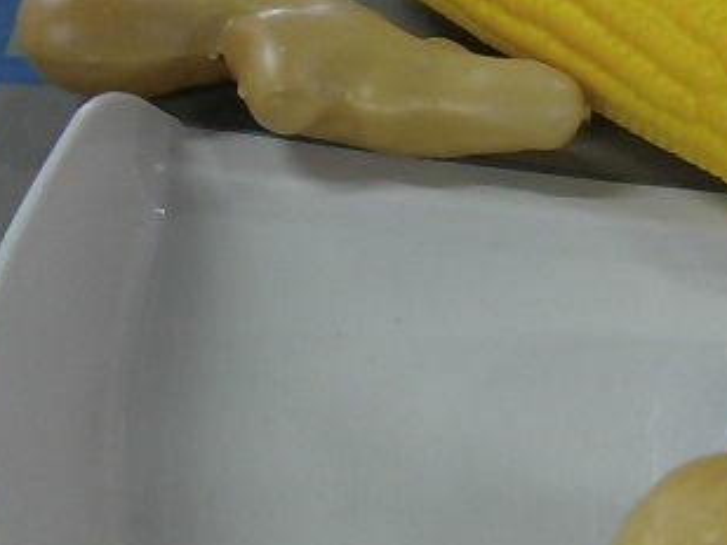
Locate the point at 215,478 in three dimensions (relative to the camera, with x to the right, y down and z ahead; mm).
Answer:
(-30, 42, 224)

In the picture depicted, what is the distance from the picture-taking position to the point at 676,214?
25.3cm

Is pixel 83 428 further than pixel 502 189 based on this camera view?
No

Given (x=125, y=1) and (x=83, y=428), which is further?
(x=125, y=1)

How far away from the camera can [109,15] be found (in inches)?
10.57

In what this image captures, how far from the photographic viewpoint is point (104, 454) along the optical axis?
0.741ft

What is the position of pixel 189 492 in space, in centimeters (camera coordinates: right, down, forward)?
(-3.5, 4.4, 22.2)

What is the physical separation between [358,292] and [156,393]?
0.161 feet

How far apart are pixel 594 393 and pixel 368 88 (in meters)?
0.087

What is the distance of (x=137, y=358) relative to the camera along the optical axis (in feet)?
0.793

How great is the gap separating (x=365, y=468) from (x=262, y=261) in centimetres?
5.9

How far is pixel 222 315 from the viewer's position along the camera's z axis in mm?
248

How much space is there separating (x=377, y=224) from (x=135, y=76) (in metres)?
0.069

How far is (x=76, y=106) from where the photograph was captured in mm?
291

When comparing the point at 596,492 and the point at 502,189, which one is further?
the point at 502,189

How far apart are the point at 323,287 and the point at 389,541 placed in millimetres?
64

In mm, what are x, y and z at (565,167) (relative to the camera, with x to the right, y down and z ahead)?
(50, -26, 270)

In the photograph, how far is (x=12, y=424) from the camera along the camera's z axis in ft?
0.670

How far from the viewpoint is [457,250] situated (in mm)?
254

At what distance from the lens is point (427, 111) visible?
254 mm

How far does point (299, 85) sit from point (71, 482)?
0.099 meters

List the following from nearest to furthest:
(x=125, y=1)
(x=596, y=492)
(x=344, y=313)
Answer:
(x=596, y=492), (x=344, y=313), (x=125, y=1)

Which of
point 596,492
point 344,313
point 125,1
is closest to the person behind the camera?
point 596,492
